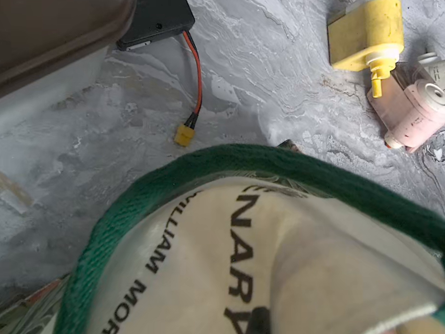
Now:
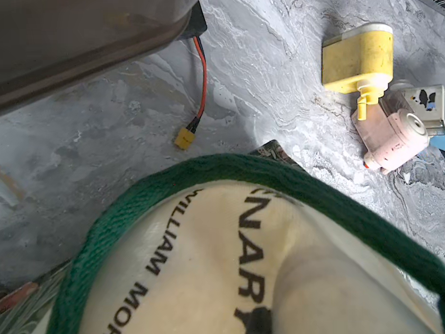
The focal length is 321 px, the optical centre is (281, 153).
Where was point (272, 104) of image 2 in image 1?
[276, 91]
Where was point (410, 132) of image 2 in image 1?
[429, 103]
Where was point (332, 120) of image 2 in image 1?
[345, 100]
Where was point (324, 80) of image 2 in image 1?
[332, 60]
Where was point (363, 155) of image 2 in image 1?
[383, 134]
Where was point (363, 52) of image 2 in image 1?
[368, 23]
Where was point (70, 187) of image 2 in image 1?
[74, 191]
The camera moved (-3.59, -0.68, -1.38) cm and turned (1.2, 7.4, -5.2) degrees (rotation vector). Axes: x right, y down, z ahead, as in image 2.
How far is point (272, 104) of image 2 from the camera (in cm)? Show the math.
Same point in image 1: (276, 91)
Lens distortion: small, but non-square pixels can throw off triangulation
Depth by eye ≈ 36.6 cm
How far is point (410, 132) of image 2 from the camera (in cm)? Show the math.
Same point in image 1: (429, 103)
Lens distortion: small
With the camera's turn undone = (429, 103) rotated by (-1.2, -7.4, 5.2) degrees = (384, 123)
Disparity in x = 384 - 410 = -26 px
Pixels from centre = 384 - 281 = 103 px
Depth = (focal length * move right - pixels from centre * move ahead) / disparity = (321 * (-3.59) - 103 * (-1.38)) / (-26) = (-1152.39 - (-142.14)) / (-26) = -1010.25 / (-26) = 38.9 cm
